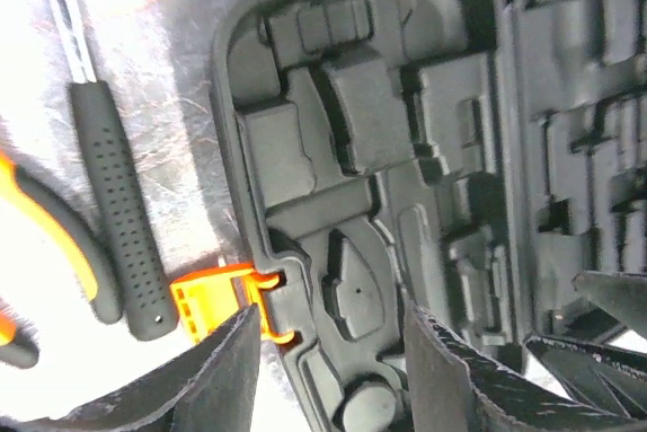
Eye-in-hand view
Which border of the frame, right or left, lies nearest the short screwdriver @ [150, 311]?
Left
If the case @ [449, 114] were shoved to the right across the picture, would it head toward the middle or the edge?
The edge
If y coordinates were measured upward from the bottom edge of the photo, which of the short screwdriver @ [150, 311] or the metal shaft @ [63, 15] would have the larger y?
The metal shaft
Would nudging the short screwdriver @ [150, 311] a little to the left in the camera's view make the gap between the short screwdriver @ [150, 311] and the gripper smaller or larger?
Larger
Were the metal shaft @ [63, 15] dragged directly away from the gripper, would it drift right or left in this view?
Left
